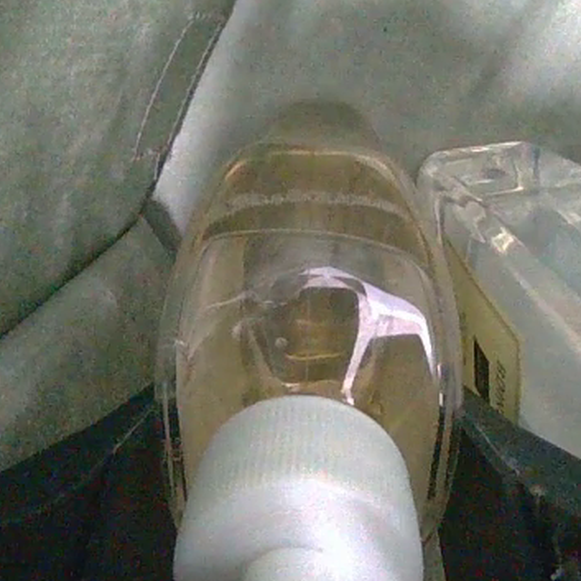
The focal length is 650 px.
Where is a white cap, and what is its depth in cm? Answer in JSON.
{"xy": [300, 547], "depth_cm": 7.5}
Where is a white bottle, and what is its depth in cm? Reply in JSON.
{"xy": [306, 382], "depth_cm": 9.7}
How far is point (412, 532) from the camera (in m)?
0.08
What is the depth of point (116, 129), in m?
0.17
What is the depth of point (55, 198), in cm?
14.8
